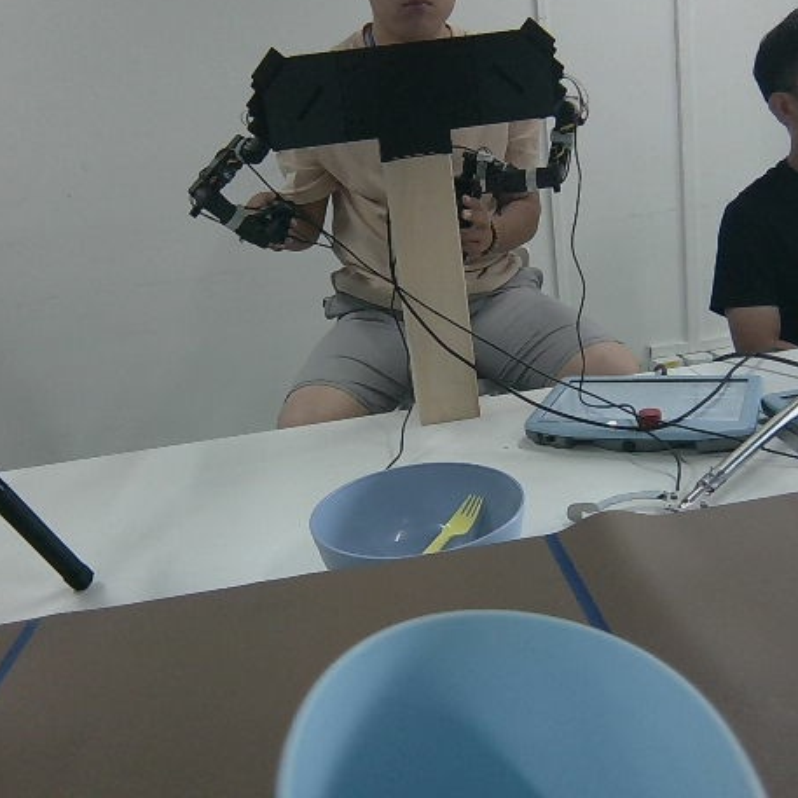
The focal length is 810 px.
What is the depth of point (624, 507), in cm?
88.3
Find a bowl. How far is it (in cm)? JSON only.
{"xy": [385, 517], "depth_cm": 79.8}
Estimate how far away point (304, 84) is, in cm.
108.5
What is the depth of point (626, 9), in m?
2.361
